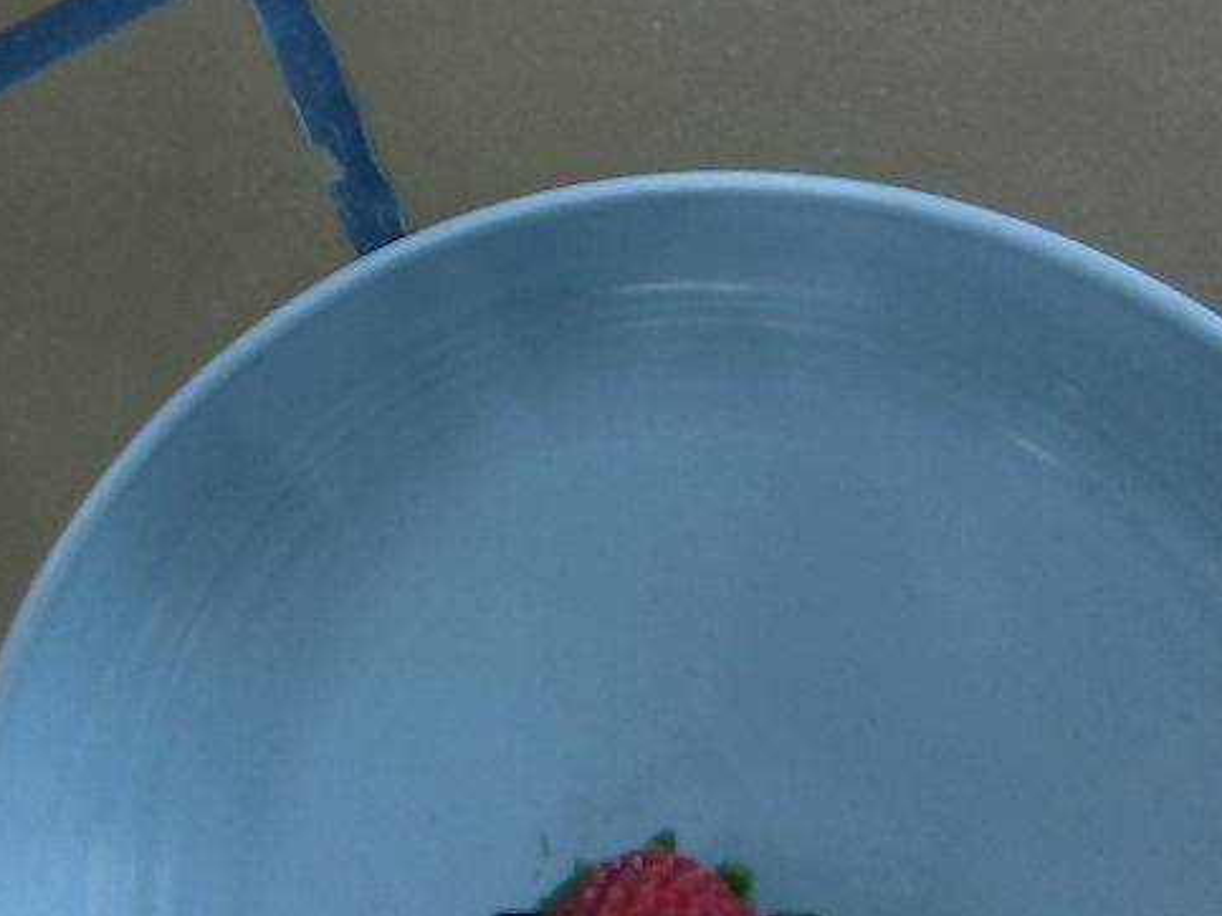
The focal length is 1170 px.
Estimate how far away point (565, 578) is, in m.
0.165
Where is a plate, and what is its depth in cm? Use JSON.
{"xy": [841, 530], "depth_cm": 15.8}
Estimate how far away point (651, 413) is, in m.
0.163
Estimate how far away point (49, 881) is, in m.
0.159
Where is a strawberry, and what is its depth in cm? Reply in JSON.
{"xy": [654, 904], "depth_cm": 13.5}
